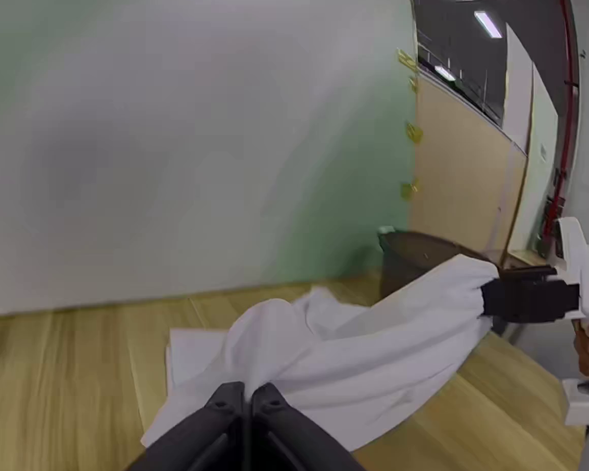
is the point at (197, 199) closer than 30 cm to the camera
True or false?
false

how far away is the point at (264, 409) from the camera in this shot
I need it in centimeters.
8.3 cm

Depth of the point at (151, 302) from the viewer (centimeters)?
48.7 cm

